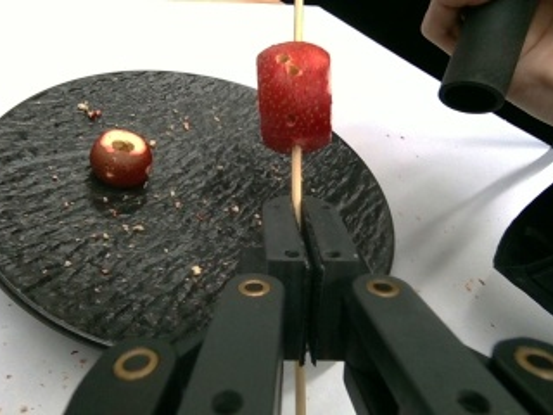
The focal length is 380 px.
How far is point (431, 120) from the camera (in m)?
0.376
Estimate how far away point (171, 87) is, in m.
0.256
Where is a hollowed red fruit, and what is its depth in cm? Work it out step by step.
Location: (121, 158)
Edges: (90, 158), (151, 158)
Apparent size = 151 - 90 = 61 px
Real size ~ 2.9 cm
Depth = focal length * real size / apparent size = 380 * 2.9 / 61 = 18.1 cm
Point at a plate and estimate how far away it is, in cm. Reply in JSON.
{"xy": [21, 234], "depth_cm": 14.6}
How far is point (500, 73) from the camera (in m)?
0.132
